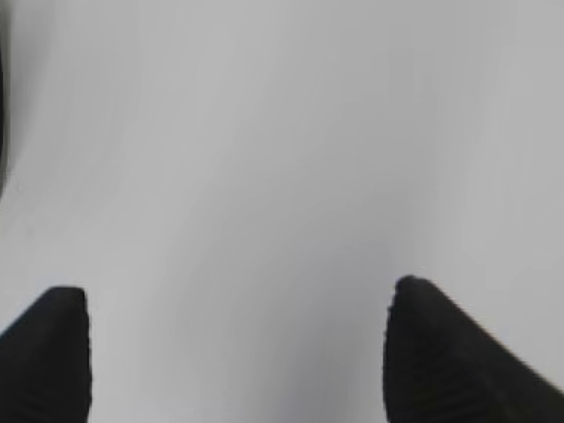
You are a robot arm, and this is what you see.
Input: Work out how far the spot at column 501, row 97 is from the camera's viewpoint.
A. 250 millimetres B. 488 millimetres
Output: B.
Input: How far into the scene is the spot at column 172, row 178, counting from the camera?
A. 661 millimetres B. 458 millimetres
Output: B.
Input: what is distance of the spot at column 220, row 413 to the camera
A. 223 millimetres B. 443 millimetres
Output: B.
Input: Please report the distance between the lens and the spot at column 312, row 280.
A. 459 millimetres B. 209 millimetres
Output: A.
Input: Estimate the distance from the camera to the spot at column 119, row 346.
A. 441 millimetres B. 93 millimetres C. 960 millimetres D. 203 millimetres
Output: A.
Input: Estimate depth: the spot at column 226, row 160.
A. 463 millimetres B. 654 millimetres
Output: A.
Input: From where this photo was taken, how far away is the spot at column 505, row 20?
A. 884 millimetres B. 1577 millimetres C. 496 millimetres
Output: C.
